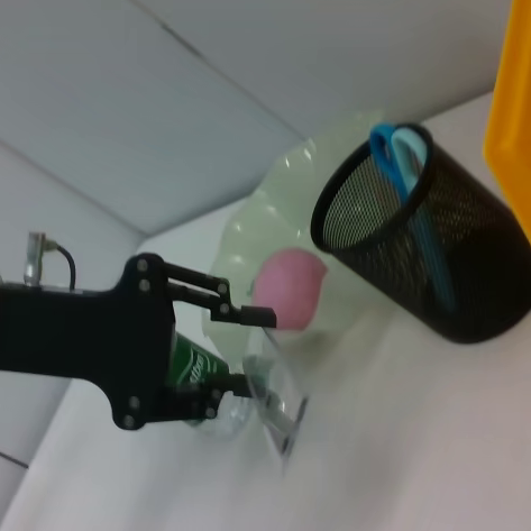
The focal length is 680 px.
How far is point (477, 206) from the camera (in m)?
0.353
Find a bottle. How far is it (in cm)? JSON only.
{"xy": [193, 363], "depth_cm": 51.7}
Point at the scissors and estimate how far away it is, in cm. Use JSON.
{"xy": [395, 148], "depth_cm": 35.7}
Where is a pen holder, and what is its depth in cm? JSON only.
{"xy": [360, 225], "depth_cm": 41.1}
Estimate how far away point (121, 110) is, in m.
0.750
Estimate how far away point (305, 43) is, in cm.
54.8
